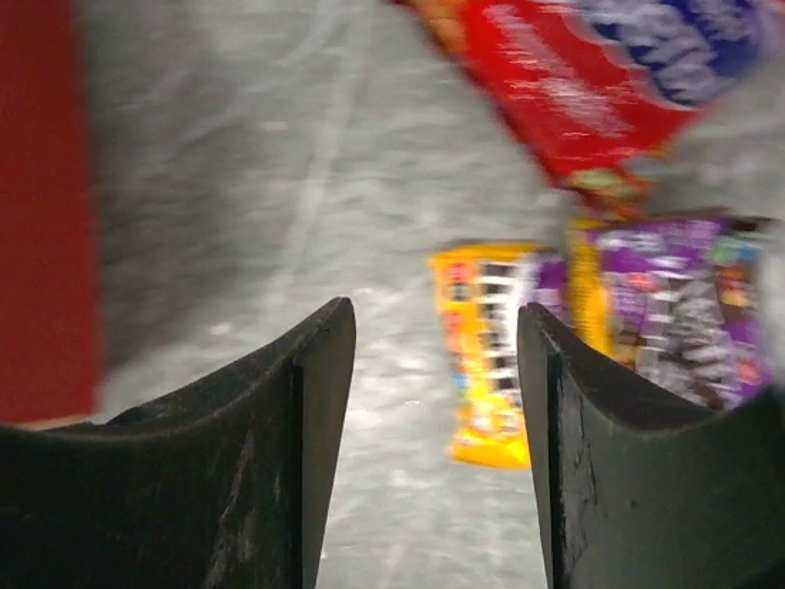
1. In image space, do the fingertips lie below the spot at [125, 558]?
no
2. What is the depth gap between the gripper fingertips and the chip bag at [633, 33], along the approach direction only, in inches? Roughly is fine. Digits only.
4
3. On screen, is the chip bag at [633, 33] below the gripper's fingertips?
no
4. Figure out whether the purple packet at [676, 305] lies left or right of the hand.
right
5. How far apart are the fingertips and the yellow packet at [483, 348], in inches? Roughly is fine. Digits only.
6
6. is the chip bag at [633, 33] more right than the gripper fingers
yes
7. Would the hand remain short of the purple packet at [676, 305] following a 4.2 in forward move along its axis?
no
